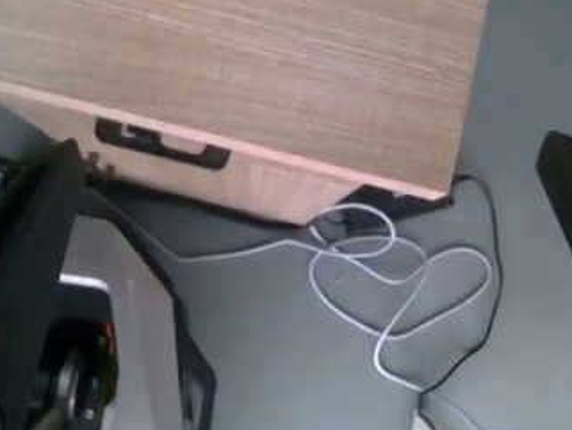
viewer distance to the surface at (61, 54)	35.7cm.
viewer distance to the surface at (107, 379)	91.0cm.
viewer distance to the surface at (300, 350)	111.9cm.
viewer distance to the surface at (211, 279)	111.2cm.
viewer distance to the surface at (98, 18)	36.1cm.
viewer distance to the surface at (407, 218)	114.8cm.
